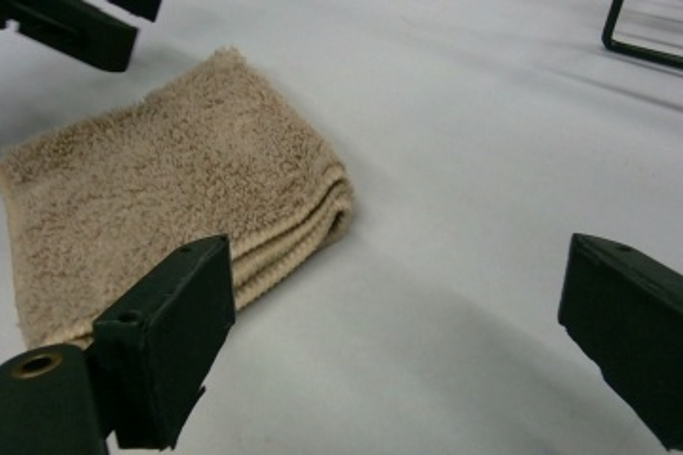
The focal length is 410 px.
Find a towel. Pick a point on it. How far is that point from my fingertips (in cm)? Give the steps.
Where the fingertips would meet: pixel (392, 251), depth ≈ 11.2 cm
Towel: pixel (202, 163), depth ≈ 17.9 cm
Ahead = object depth − fingertip depth = 17.9 − 11.2 = 6.7 cm
Right of the fingertips ≈ -7.7 cm
Down from the fingertips ≈ -3.4 cm
Distance = √(ahead² + right² + down²) = √(6.7² + (-7.7)² + (-3.4)²) = 10.8 cm
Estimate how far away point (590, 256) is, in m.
0.081
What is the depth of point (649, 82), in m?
0.179
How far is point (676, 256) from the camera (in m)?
0.136
